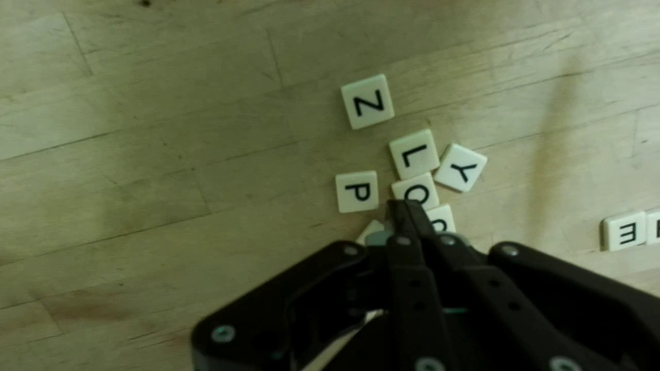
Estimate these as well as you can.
[request] When you look at this photo, can you tell me which of the two, pixel <290, 215> or pixel <103, 56>, is positioned farther away from the camera that took it?
[reply] pixel <290, 215>
[request] How far away from the viewer does the table near <128, 180> sit?
[reply] 16.7 cm
[request] Estimate, in the real 3D scene, the distance from pixel <290, 215> to the table near <128, 180>.
[reply] 7.3 cm
[request] Along the viewing direction, how far away is pixel <230, 259>?
[reply] 18.7 cm
